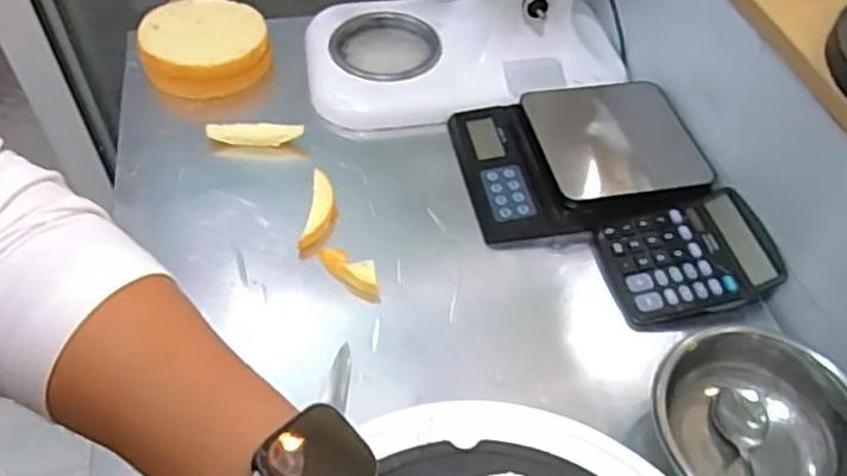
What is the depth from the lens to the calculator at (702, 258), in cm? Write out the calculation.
Edges: (607, 285), (770, 235)
Actual span parallel to the image plane ≈ 15.9 cm
Span in the image = √((770 − 607)² + (285 − 235)²) = 170 px
Focal length ≈ 690 px
Depth = focal length × actual span ÷ span in the image = 690 × 15.9 ÷ 170 = 64.5 cm
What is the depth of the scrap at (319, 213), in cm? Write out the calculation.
Edges: (322, 170), (301, 258)
Actual span parallel to the image plane ≈ 8.9 cm
Span in the image = √((322 − 301)² + (258 − 170)²) = 90 px
Depth = focal length × actual span ÷ span in the image = 690 × 8.9 ÷ 90 = 68.2 cm
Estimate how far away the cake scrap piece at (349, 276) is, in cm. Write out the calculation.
Edges: (319, 250), (379, 301)
Actual span parallel to the image plane ≈ 7.4 cm
Span in the image = √((379 − 319)² + (301 − 250)²) = 79 px
Depth = focal length × actual span ÷ span in the image = 690 × 7.4 ÷ 79 = 64.6 cm
